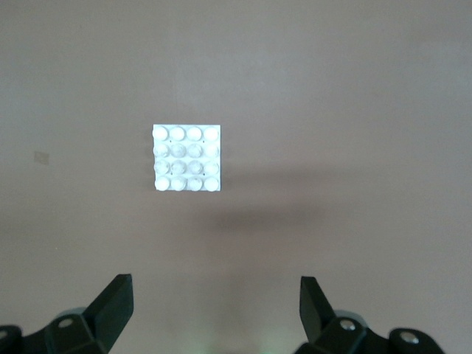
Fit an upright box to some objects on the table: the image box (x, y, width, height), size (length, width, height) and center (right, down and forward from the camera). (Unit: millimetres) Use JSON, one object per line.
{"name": "white square building block", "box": [153, 124, 68, 68], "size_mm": [126, 125, 18], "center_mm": [-93, -34, 550]}

